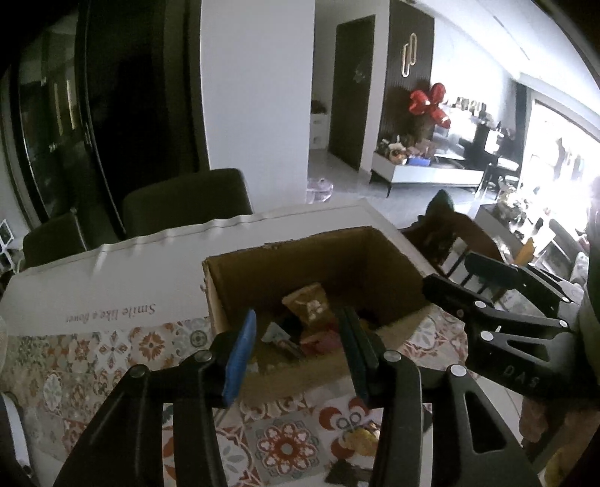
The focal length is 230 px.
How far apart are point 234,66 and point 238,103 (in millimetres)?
219

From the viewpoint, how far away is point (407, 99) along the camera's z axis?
189.0cm

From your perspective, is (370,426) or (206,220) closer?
(370,426)

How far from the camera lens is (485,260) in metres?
0.145

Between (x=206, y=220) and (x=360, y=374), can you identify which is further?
(x=206, y=220)

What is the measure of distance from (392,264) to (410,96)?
255.0 cm

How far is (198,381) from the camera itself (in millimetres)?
67

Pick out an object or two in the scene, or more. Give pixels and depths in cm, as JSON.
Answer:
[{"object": "tiled-pattern tablecloth", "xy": [112, 348], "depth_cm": 29.1}, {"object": "open cardboard box", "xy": [263, 269], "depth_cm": 29.1}]

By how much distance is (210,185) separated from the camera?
57.2 centimetres

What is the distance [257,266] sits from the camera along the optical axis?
0.283m

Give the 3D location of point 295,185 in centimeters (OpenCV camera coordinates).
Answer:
(-1.2, -44.9, 146.2)

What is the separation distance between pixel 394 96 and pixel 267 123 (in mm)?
1686

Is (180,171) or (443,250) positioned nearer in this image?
(443,250)

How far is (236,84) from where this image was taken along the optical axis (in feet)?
2.991

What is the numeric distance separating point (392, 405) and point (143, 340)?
0.407m

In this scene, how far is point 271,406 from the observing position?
0.863 ft

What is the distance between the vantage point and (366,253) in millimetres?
340

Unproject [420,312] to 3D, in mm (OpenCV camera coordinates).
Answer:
(127, 60, 207)
